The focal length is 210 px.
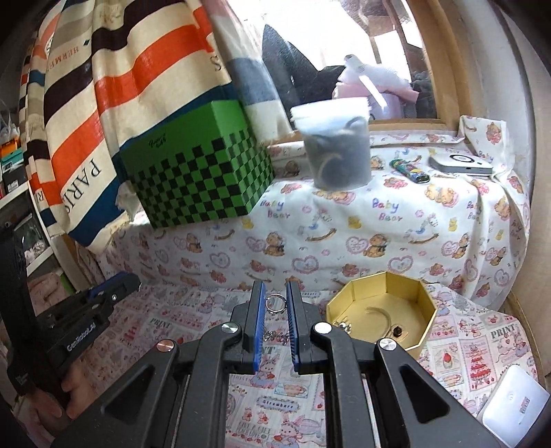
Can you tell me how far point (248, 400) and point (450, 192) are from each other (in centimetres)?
32.2

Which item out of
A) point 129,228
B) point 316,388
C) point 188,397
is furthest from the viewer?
point 129,228

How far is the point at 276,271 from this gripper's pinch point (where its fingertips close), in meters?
0.176

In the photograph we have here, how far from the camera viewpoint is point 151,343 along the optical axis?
257 mm

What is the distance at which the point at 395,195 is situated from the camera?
20.4 centimetres

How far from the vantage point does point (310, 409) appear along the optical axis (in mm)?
151

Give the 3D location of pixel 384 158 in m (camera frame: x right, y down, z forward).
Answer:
(0.164, -0.112, 0.275)

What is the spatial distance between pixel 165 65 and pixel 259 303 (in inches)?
15.10

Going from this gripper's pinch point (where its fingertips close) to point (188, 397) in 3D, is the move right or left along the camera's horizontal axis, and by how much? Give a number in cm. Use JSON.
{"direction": "left", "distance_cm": 2.4}

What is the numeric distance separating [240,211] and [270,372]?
18.9cm

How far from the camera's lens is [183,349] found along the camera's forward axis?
0.065 metres

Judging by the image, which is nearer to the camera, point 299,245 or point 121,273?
point 121,273

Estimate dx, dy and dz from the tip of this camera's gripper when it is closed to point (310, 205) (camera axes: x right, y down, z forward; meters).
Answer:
(0.039, -0.068, 0.109)

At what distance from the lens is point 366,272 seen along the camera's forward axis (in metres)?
0.267

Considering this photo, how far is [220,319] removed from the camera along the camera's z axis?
0.960 feet

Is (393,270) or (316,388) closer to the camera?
(316,388)

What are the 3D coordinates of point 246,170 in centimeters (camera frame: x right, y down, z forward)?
(-3.4, -7.3, 24.2)

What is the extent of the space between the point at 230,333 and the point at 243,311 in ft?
0.065

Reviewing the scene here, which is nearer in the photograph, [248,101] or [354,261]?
[248,101]

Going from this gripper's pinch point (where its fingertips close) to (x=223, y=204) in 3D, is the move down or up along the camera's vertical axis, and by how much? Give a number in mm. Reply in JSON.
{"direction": "up", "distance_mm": 69}

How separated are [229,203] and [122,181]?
20.4 centimetres

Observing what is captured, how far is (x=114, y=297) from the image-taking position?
14.7cm

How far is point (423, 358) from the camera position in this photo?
6.10 inches

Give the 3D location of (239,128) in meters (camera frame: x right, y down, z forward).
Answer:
(-0.043, -0.124, 0.227)

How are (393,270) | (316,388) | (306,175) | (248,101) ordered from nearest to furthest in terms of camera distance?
(316,388) < (248,101) < (393,270) < (306,175)

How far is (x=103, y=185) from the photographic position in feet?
0.984
